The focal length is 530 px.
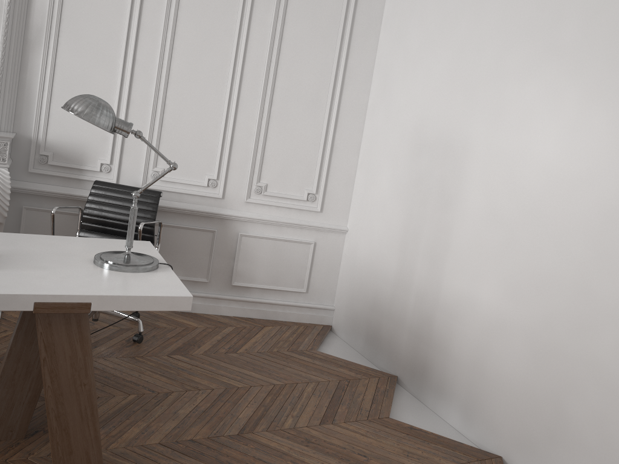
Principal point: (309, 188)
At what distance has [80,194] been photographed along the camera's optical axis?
12.3ft

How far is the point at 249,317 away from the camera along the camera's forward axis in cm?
412

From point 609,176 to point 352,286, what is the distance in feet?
6.99

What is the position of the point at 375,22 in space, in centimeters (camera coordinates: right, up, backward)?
(50, 126, -407)

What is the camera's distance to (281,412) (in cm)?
276

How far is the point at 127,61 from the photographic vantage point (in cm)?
376

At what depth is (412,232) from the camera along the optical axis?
11.4 ft

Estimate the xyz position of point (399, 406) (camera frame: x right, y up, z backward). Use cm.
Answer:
(53, -128, -314)

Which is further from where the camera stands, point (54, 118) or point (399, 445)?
point (54, 118)

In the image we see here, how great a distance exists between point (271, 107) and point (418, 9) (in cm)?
125

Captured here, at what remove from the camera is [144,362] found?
3082 millimetres

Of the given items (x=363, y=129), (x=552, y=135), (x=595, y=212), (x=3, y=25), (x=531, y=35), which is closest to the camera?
(x=595, y=212)

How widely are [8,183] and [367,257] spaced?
2.42 metres

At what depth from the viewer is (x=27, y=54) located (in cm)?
363

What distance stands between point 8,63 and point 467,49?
9.77 ft

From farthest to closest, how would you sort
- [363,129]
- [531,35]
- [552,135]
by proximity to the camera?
[363,129] > [531,35] > [552,135]

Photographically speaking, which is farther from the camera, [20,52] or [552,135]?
[20,52]

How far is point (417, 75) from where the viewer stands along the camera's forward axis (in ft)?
11.9

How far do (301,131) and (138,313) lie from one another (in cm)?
176

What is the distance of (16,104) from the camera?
366 centimetres

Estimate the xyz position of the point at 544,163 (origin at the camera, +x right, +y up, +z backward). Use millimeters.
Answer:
(1164, 125, -2648)

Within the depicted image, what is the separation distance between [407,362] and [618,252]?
1558 mm

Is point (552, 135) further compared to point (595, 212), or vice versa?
point (552, 135)
